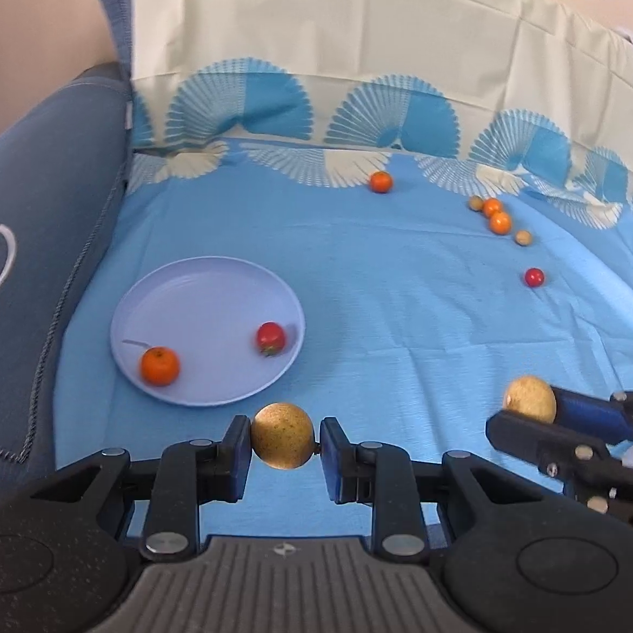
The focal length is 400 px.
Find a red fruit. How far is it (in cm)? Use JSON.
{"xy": [534, 276], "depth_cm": 50.9}
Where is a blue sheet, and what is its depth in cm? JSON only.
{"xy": [423, 317], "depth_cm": 46.3}
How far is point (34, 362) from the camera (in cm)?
32.6
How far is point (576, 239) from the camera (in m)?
0.556
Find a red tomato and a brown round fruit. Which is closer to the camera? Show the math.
Red tomato: at (270, 334), depth ≈ 40.0 cm
Brown round fruit: at (282, 430), depth ≈ 13.1 cm
Comparison: 13.1 < 40.0
Closer to the camera: brown round fruit
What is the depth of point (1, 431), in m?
0.253
